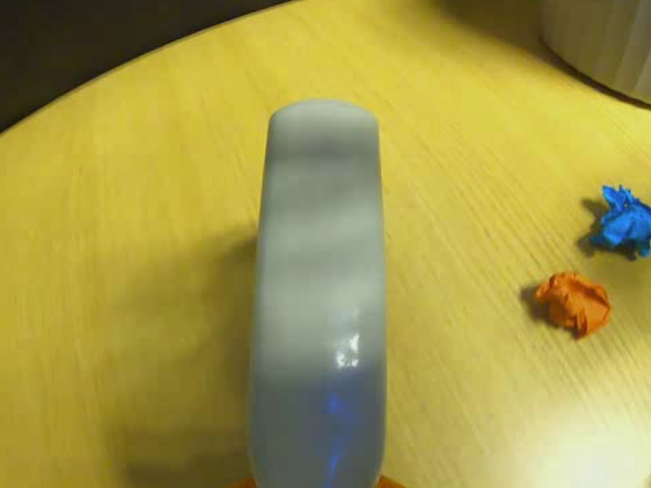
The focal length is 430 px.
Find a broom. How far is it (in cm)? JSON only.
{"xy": [317, 326], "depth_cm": 9.8}
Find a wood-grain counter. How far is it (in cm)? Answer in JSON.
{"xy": [80, 354], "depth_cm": 20.7}
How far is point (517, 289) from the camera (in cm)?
17.7
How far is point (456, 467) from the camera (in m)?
0.152
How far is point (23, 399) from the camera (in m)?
0.203
